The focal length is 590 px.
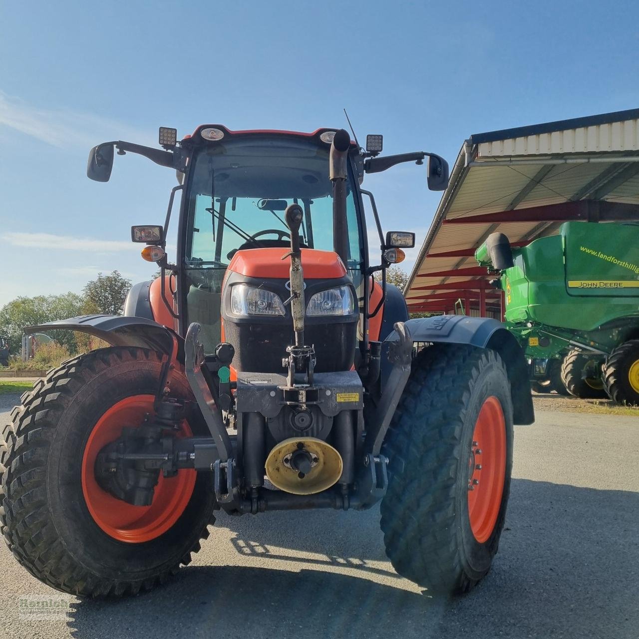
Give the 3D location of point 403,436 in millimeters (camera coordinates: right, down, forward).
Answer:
(368, 515, 2590)

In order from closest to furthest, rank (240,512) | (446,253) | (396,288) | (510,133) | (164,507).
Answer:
(240,512), (164,507), (396,288), (510,133), (446,253)

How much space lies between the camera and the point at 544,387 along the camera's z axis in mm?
12055

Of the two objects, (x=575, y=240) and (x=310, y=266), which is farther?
(x=575, y=240)

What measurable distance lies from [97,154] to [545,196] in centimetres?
1215

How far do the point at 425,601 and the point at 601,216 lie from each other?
42.0 ft

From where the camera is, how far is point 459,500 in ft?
8.18

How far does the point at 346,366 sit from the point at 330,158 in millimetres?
974

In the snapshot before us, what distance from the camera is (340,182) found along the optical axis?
9.45ft

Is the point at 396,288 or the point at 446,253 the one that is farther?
the point at 446,253

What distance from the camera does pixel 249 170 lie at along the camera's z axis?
364 cm

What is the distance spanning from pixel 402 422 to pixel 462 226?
46.8 feet

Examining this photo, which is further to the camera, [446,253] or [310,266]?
[446,253]

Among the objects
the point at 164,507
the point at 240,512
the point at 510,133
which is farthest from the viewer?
the point at 510,133

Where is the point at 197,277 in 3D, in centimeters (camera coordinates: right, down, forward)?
(-74, -25, 360)

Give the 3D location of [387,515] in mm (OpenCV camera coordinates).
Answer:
(291, 837, 2518)

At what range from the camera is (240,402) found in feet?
7.56

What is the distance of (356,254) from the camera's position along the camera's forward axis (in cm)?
370

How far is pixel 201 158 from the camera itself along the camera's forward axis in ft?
11.9

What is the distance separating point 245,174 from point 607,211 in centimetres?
1211

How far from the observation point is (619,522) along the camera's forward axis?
11.9 ft

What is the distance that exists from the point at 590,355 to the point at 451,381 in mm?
8290

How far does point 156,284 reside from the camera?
4.47 metres
